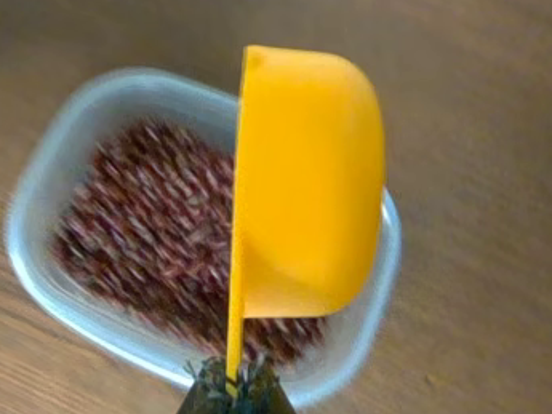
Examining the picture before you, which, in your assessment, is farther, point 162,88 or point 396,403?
point 396,403

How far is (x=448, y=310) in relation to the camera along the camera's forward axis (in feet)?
1.007

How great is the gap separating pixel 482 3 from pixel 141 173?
270 millimetres

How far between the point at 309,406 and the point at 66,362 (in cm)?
13.0

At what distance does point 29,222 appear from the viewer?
0.210 meters

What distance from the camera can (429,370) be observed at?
29.6cm

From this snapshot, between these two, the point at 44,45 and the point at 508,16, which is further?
the point at 508,16

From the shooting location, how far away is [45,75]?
302 millimetres

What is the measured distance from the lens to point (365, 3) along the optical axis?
0.351 m

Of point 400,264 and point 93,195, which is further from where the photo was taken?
point 400,264

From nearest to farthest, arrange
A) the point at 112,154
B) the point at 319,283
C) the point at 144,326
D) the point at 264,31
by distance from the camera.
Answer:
1. the point at 319,283
2. the point at 144,326
3. the point at 112,154
4. the point at 264,31

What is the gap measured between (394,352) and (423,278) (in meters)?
0.046

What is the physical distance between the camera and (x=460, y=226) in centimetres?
32.1

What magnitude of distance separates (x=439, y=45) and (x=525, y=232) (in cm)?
13.4

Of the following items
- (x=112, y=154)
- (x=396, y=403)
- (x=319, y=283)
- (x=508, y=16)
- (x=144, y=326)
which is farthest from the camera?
(x=508, y=16)

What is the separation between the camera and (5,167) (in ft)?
0.935

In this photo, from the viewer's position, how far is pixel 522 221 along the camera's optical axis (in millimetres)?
330

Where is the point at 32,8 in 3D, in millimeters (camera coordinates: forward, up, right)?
(312, 124, -152)

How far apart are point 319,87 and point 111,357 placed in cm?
21.8

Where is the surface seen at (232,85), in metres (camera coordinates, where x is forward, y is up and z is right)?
(0.320, 0.076, -0.027)

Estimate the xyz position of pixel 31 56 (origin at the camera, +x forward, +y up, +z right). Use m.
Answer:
(0.304, 0.091, -0.149)

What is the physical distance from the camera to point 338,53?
33.8 centimetres

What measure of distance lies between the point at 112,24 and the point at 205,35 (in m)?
0.059
